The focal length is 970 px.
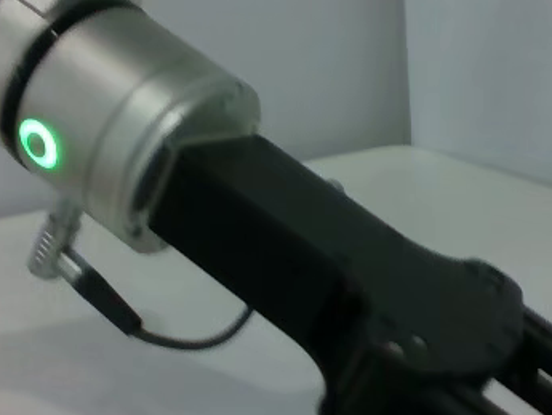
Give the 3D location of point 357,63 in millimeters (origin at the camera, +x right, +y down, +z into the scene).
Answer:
(67, -118, 791)

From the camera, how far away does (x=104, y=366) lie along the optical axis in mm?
451

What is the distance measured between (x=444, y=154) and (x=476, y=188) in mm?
91

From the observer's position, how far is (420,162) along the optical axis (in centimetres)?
78.8

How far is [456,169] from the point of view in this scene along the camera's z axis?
75.7 cm

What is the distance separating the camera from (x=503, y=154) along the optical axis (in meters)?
0.711

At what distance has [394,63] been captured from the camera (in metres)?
0.807

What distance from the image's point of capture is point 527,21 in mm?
645

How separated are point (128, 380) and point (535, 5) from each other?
373mm

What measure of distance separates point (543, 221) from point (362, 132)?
22.7 centimetres

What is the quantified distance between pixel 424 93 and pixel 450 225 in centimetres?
18.1

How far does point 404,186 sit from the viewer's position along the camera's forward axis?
2.382 feet

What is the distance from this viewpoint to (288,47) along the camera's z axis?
75.7cm

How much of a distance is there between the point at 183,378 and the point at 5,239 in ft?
0.856

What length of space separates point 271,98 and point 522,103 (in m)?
0.197

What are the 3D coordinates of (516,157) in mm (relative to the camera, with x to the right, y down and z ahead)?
(173, -36, 697)

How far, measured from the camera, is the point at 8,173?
0.678 metres

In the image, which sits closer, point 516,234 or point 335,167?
point 516,234

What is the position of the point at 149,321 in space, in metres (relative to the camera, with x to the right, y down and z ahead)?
(-0.065, 0.059, 0.500)
